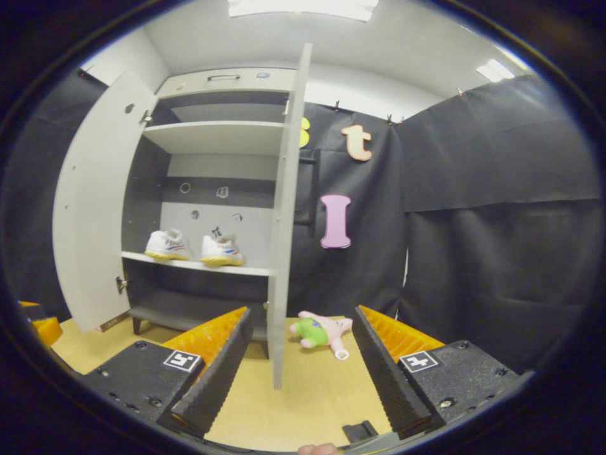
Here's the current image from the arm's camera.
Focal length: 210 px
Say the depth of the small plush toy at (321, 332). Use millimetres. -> 630 millimetres
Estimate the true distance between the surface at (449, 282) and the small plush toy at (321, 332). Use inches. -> 27.0 inches
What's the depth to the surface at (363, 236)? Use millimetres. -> 1077 millimetres
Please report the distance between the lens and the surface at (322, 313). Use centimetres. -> 104.0 centimetres
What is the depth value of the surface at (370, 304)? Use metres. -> 1.081 metres
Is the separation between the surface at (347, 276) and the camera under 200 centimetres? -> Yes
